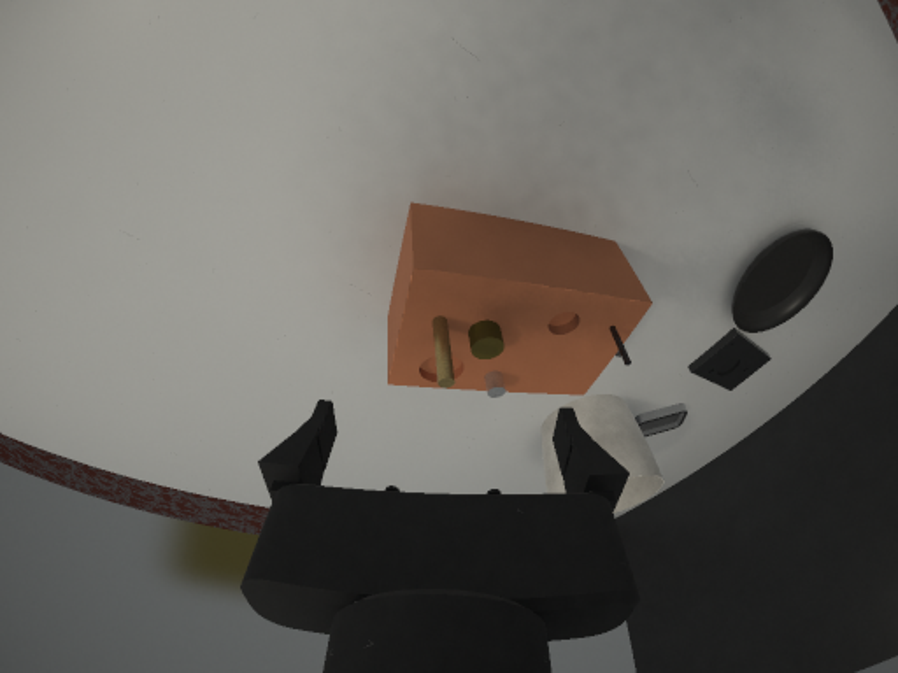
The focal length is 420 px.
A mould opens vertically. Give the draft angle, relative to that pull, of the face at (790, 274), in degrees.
90°
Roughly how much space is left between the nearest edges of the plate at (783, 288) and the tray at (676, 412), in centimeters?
18 cm
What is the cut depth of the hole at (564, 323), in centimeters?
1 cm
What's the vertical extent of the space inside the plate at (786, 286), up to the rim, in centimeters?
2 cm
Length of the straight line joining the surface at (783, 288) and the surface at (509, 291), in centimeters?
40 cm
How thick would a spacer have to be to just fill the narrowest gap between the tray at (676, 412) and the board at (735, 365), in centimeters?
6 cm
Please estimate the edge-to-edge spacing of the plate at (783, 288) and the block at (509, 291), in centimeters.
17 cm
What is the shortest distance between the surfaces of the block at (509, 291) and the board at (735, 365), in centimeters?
22 cm
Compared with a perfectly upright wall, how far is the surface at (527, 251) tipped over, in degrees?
0°
